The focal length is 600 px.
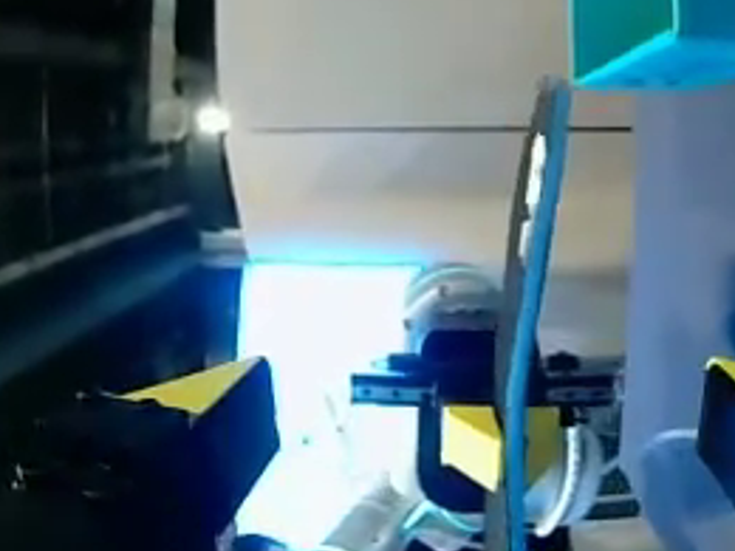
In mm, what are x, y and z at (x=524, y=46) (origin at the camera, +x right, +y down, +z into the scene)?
(478, -707, 1700)

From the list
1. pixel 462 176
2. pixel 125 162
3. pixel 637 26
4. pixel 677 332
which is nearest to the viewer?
pixel 637 26

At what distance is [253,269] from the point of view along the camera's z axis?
208.8 cm

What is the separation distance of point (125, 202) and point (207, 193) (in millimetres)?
939

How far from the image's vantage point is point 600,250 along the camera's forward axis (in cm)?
201.8

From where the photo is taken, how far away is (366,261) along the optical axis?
2095mm

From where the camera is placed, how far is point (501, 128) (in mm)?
1854

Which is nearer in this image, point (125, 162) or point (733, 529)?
point (733, 529)

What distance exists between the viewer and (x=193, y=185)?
5529 millimetres

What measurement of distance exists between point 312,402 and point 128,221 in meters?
3.504

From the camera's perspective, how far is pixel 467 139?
6.210 ft

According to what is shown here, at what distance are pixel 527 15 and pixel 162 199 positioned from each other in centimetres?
429.2

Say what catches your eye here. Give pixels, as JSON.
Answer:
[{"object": "insole", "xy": [527, 278]}]

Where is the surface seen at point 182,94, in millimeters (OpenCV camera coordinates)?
(-1792, -1599, 5243)

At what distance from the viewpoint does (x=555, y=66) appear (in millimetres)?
1715

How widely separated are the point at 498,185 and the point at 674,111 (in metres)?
1.294

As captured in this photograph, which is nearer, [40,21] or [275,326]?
[275,326]

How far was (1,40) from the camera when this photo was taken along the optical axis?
325.4cm
